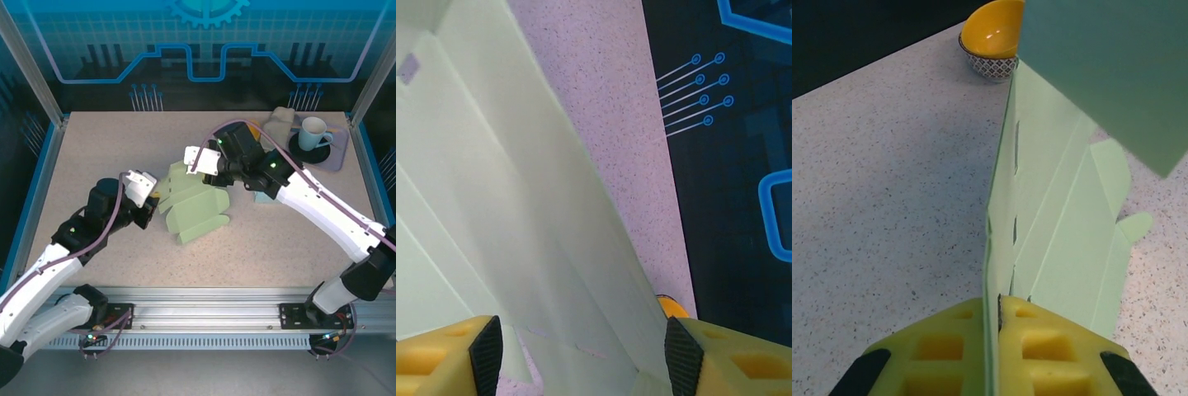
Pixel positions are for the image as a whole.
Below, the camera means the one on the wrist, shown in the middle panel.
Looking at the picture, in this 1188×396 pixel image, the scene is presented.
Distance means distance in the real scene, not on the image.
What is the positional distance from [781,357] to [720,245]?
1.724 feet

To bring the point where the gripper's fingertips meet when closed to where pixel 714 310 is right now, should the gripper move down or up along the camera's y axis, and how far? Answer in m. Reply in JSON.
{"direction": "down", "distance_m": 0.162}

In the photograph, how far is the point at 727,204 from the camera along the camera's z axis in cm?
54.5

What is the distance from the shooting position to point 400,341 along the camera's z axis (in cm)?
6.6

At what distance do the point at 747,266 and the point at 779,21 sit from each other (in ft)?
1.189

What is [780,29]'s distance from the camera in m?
0.467

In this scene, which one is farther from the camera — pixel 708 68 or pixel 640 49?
pixel 640 49

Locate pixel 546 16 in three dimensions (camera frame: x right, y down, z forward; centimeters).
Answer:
(-7.0, -26.8, 47.3)

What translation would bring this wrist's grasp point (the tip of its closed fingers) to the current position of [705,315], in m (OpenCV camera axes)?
(0.204, 0.176, 0.499)

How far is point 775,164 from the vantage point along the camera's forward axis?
48.8 centimetres

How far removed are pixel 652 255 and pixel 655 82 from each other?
327 millimetres

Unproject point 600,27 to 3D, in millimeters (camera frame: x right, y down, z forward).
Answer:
(11, -288, 548)

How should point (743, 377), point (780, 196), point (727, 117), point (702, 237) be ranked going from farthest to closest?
1. point (702, 237)
2. point (727, 117)
3. point (780, 196)
4. point (743, 377)

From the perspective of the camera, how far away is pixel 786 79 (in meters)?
0.467

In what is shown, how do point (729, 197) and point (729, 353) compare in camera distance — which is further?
point (729, 197)

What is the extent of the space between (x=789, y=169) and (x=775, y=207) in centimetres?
5.8

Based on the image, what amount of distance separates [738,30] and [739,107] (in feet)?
0.382

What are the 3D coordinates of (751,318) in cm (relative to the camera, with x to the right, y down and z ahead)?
(25.2, 19.4, 53.3)

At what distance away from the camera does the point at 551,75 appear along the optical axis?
0.464 meters

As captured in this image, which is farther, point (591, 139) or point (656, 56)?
point (656, 56)

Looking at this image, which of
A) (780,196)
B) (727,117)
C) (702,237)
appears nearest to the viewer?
(780,196)

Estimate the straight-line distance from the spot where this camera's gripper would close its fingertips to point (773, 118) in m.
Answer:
0.495

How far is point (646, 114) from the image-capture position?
0.593 metres

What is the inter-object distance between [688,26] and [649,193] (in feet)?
0.962

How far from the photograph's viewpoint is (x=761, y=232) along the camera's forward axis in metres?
0.510

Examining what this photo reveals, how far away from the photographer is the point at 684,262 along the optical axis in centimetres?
60.6

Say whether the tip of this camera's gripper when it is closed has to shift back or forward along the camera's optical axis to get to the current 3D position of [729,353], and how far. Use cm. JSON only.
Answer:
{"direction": "back", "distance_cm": 2.1}
